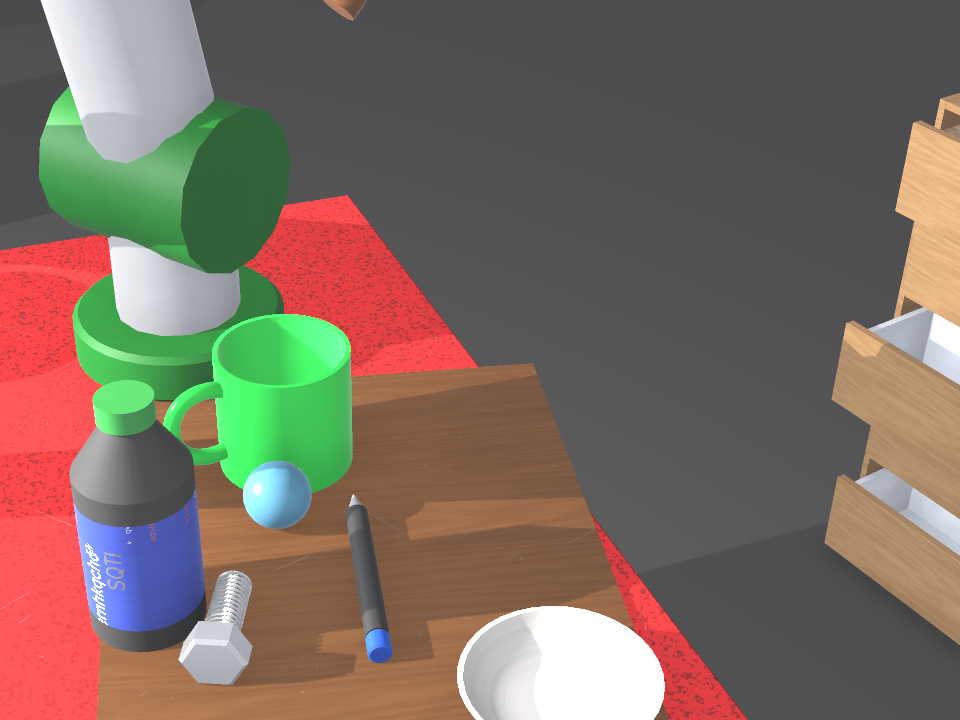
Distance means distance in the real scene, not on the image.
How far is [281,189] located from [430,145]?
2.148 metres

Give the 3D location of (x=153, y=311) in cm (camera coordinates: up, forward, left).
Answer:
(3.2, 98.1, 21.4)

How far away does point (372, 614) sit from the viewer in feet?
2.635

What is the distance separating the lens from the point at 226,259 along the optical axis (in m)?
0.956

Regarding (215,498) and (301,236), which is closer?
(215,498)

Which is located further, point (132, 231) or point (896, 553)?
point (896, 553)

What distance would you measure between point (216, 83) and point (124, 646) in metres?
2.700

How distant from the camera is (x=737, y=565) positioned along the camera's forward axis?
79.34 inches

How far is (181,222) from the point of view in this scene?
0.905m

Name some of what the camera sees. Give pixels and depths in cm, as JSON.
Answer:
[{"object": "bottle", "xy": [138, 524], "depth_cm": 74.6}, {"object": "mug", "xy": [277, 412], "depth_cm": 87.2}]

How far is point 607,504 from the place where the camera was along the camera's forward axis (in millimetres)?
2117

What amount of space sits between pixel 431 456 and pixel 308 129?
7.547ft

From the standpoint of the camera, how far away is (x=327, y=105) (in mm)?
3264

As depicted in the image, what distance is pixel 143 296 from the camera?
0.977 metres

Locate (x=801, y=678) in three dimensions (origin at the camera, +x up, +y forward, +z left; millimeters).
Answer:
(-392, 1840, -396)

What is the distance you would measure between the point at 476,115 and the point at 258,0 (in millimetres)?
881

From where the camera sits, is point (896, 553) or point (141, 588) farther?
point (896, 553)

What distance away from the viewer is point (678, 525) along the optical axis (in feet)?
6.834
